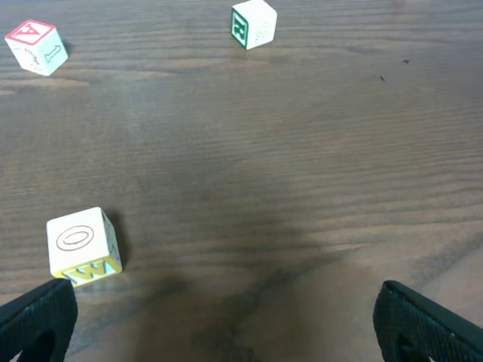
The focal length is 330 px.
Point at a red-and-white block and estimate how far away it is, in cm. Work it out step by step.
Position in the image: (33, 40)
Edge pixels: (17, 60), (58, 35)
Apparent span = sqrt((58 - 17)^2 + (60 - 35)^2) = 48 px
True span ≈ 4.1 cm
Depth = focal length * true span / apparent span = 330 * 4.1 / 48 = 28.2 cm
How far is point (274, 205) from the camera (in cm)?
21.9
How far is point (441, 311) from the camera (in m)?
0.073
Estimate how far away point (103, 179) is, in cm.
22.6
